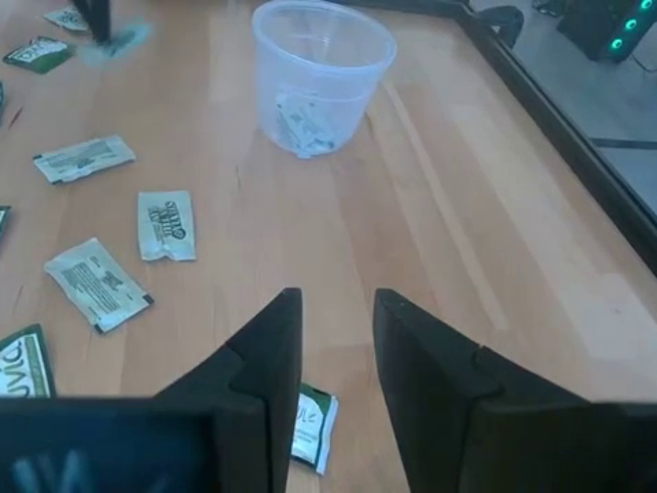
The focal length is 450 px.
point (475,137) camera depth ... 439 mm
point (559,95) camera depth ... 2505 mm
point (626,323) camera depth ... 320 mm
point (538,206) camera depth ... 388 mm
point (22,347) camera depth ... 209 mm
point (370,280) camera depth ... 293 mm
